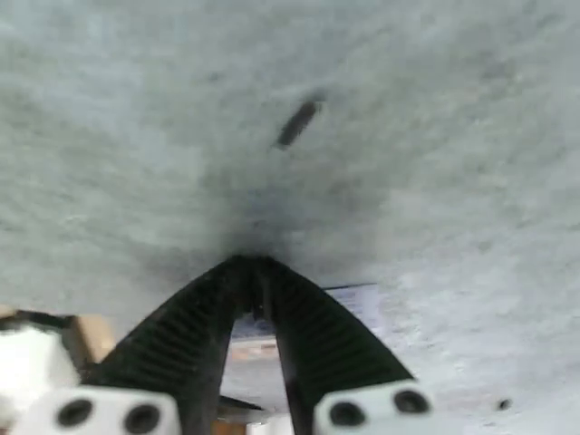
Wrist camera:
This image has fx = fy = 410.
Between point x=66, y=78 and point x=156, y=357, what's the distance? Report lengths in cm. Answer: 5.9 cm
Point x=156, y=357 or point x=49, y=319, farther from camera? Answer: Point x=49, y=319
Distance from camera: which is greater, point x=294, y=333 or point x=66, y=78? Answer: Point x=294, y=333
